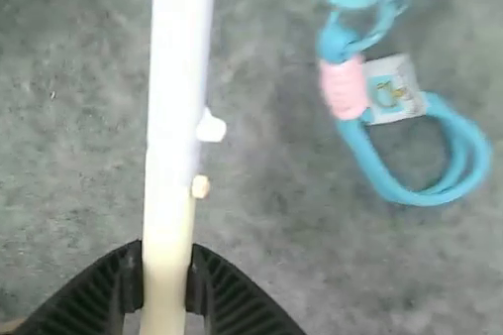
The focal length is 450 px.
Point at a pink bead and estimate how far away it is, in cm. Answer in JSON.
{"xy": [343, 81], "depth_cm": 16.7}
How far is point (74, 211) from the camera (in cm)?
20.9
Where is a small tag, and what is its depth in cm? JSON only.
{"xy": [396, 96], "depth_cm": 20.7}
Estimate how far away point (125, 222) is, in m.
0.212
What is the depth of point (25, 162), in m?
0.200
